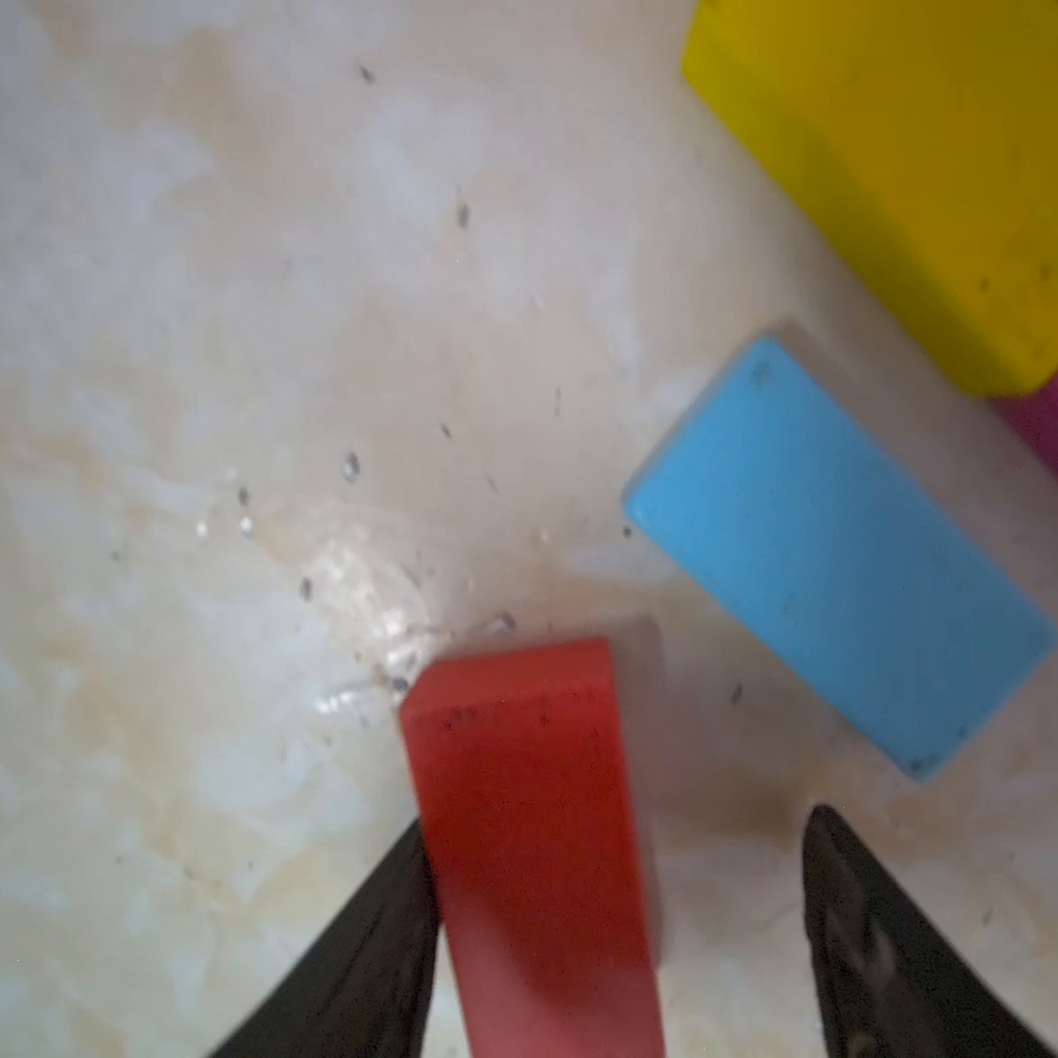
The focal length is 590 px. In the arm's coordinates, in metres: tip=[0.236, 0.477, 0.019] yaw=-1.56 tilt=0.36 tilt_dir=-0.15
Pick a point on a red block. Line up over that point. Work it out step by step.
Red block: at (534, 825)
Spot straight below the gripper: (613, 861)
Offset right in the image ≈ -0.012 m
Offset up in the image ≈ 0.013 m
Image right, in the arm's axes = (cos(yaw), sin(yaw)) = (cos(-1.56), sin(-1.56)) = (0.011, -1.000)
Image up, in the arm's axes = (-sin(yaw), cos(yaw)) = (1.000, 0.011)
Move = offset right · image right + offset up · image up = -0.012 · (0.011, -1.000) + 0.013 · (1.000, 0.011) = (0.013, 0.012) m
New position = tip + move = (0.236, 0.477) + (0.013, 0.012) = (0.249, 0.489) m
Length of the move = √(0.013² + 0.012²) = 0.018 m
Lined up before the move (within 0.02 m)? 0.018 < 0.02, so yes
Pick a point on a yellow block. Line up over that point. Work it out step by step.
Yellow block: at (942, 175)
Spot straight below the gripper: (613, 861)
Offset right in the image ≈ 0.038 m
Offset up in the image ≈ 0.092 m
Image right, in the arm's axes = (cos(yaw), sin(yaw)) = (cos(-1.56), sin(-1.56)) = (0.011, -1.000)
Image up, in the arm's axes = (-sin(yaw), cos(yaw)) = (1.000, 0.011)
Move = offset right · image right + offset up · image up = 0.038 · (0.011, -1.000) + 0.092 · (1.000, 0.011) = (0.092, -0.037) m
New position = tip + move = (0.236, 0.477) + (0.092, -0.037) = (0.328, 0.440) m
Length of the move = √(0.092² + (-0.037)²) = 0.099 m
Lined up before the move (within 0.02 m)? 0.099 ≥ 0.02, so no
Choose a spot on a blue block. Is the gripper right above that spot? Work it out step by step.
Blue block: at (841, 558)
Spot straight below the gripper: (613, 861)
Offset right in the image ≈ 0.029 m
Offset up in the image ≈ 0.048 m
Image right, in the arm's axes = (cos(yaw), sin(yaw)) = (cos(-1.56), sin(-1.56)) = (0.011, -1.000)
Image up, in the arm's axes = (-sin(yaw), cos(yaw)) = (1.000, 0.011)
Move = offset right · image right + offset up · image up = 0.029 · (0.011, -1.000) + 0.048 · (1.000, 0.011) = (0.048, -0.028) m
New position = tip + move = (0.236, 0.477) + (0.048, -0.028) = (0.284, 0.449) m
Length of the move = √(0.048² + (-0.028)²) = 0.056 m
Lined up (within 0.02 m)? 0.056 ≥ 0.02, so no
